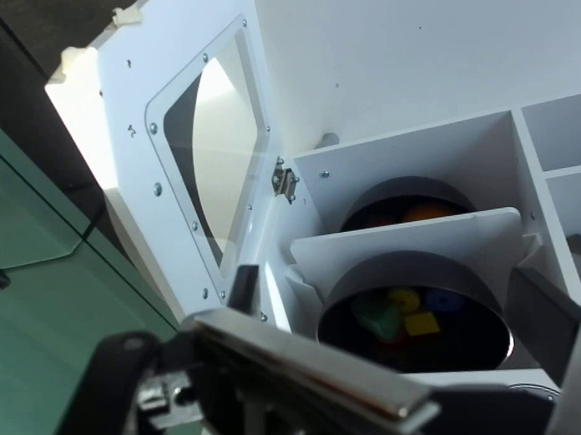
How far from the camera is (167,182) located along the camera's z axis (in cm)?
26.8

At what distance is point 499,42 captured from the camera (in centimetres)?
48.9

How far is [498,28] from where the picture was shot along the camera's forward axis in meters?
0.479

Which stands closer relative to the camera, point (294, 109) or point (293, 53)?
point (293, 53)

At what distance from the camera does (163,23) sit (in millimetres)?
259

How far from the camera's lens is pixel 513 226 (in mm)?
383

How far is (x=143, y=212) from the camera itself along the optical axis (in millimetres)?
244

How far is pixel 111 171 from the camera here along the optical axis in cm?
21.9

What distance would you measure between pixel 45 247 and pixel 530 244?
1.512 metres

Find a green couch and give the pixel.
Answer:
(1, 341)

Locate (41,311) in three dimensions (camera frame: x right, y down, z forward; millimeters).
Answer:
(-940, 356, 1768)

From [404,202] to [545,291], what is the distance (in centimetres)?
38.1

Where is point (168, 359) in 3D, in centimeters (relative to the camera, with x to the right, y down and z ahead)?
(-2.8, 3.2, 10.6)

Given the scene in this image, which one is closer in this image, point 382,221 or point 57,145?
point 382,221

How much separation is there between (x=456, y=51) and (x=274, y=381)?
1.636ft

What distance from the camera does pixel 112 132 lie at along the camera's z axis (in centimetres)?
21.5

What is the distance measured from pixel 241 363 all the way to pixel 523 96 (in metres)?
0.531

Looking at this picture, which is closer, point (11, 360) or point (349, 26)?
point (349, 26)
